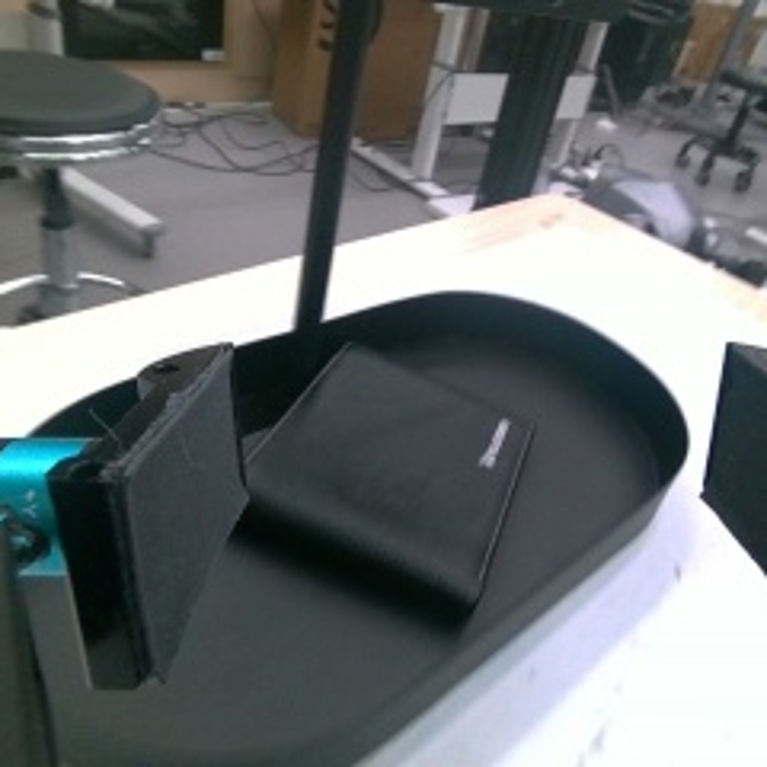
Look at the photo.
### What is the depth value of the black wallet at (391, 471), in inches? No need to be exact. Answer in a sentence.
The camera is separated from the black wallet at (391, 471) by 11 in.

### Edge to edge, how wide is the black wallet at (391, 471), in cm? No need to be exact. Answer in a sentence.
A grasp on the black wallet at (391, 471) requires a jaw opening of about 10 cm.

